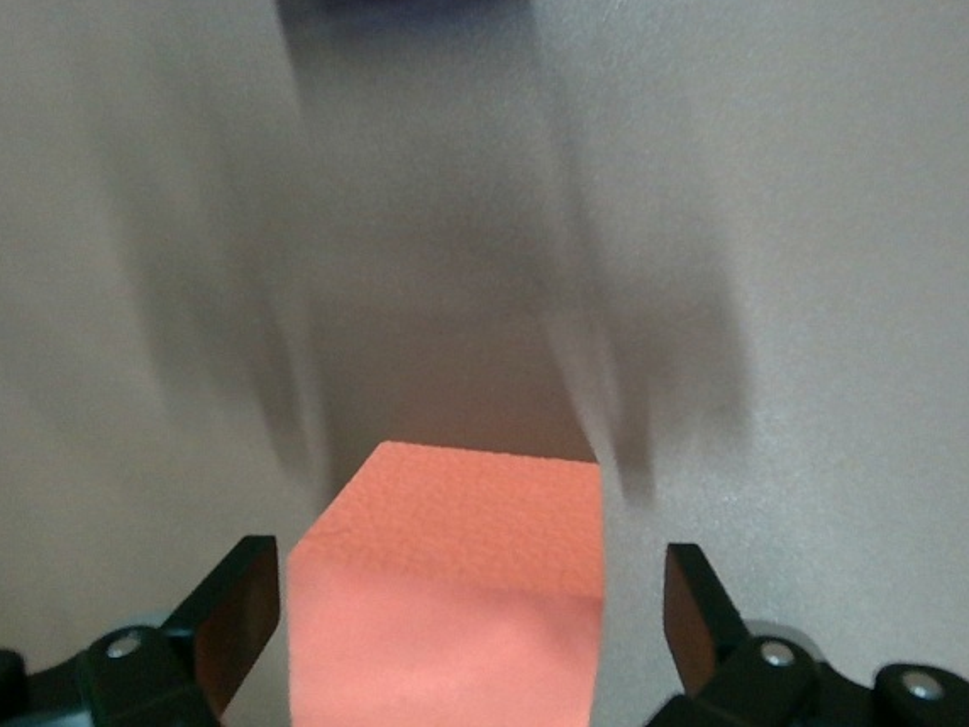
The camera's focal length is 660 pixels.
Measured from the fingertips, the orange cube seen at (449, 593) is 5 centimetres away.
